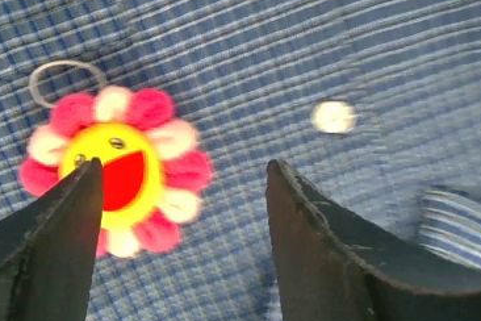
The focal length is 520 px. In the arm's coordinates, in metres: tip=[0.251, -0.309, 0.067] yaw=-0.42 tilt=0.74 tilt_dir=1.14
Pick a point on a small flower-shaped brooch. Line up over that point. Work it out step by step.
Small flower-shaped brooch: at (113, 170)
Spot straight below the gripper: (184, 149)
Gap right in the image ≈ -0.024 m
Gap up in the image ≈ -0.006 m
Image right, in the arm's axes = (cos(yaw), sin(yaw)) = (cos(-0.42), sin(-0.42)) = (0.913, -0.408)
Image up, in the arm's axes = (-sin(yaw), cos(yaw)) = (0.408, 0.913)
Move = gap right × image right + gap up × image up = -0.024 × (0.913, -0.408) + (-0.006) × (0.408, 0.913) = (-0.024, 0.004) m
New position = tip + move = (0.251, -0.309) + (-0.024, 0.004) = (0.227, -0.305) m
Length of the move = √((-0.024)² + 0.004²) = 0.024 m
Lined up before the move (within 0.02 m)? 0.024 ≥ 0.02, so no
